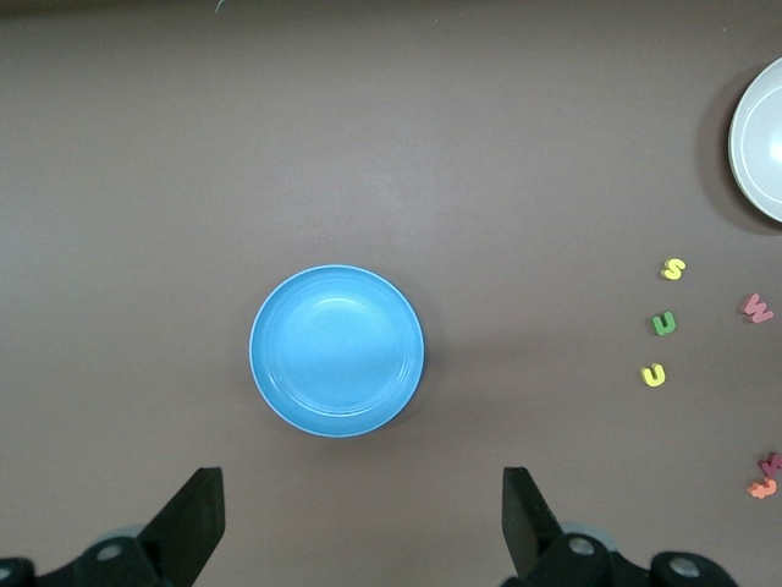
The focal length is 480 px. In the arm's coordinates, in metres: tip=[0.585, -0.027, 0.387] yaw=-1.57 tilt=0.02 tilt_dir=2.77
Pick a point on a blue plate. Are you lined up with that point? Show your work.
Blue plate: pixel (335, 336)
Spot straight below the gripper: (388, 317)
Error right in the picture ~ -0.062 m
Error up in the picture ~ -0.022 m
Picture right, in the arm's axes = (cos(yaw), sin(yaw)) = (cos(-1.57), sin(-1.57)) = (0.001, -1.000)
Picture up, in the arm's axes = (-sin(yaw), cos(yaw)) = (1.000, 0.001)
Move = error right * picture right + error up * picture up = -0.062 * (0.001, -1.000) + (-0.022) * (1.000, 0.001) = (-0.022, 0.062) m
New position = tip + move = (0.585, -0.027) + (-0.022, 0.062) = (0.563, 0.035) m
Distance to move = sqrt((-0.022)**2 + 0.062**2) = 0.066 m
Lined up (within 0.02 m)? 0.066 >= 0.02, so no
